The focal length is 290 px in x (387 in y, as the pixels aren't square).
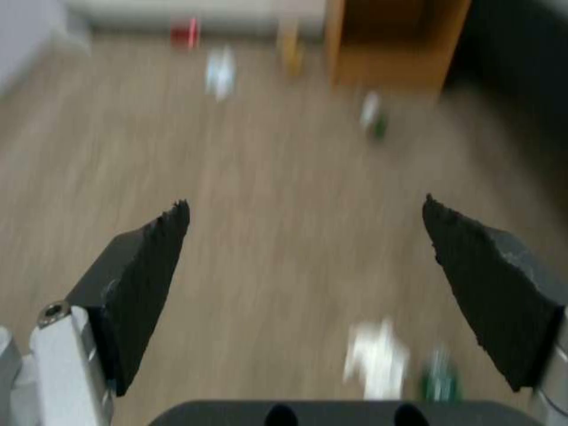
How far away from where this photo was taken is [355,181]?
0.752 m

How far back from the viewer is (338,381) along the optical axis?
49.0 cm

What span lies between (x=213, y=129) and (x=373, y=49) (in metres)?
0.582

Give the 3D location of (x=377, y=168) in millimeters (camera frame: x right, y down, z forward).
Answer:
(249, -91, 782)

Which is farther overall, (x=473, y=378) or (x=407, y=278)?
(x=407, y=278)

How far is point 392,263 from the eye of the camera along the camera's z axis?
2.036ft

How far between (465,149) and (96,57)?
127.8cm

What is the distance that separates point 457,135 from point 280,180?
555 millimetres

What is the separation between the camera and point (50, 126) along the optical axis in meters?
0.837

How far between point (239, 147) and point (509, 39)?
0.768m

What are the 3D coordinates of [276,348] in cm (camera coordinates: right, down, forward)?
(-1.7, 18.2, 51.8)

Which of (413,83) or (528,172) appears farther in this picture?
(413,83)

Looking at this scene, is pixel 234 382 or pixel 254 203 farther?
pixel 254 203

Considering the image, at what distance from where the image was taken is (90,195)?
2.296 ft

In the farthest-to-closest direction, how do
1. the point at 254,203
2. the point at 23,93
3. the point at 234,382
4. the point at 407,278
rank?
the point at 23,93, the point at 254,203, the point at 407,278, the point at 234,382

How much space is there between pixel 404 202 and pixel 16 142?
105.2 centimetres

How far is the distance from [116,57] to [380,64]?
3.137ft

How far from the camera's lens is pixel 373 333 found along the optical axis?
535 millimetres

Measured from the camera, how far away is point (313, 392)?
1.574ft

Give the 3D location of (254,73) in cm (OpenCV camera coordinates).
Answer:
(-11.1, -37.7, 102.8)

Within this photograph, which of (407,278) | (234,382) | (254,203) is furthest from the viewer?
(254,203)

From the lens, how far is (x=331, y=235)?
2.151 ft

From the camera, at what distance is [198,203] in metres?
0.697
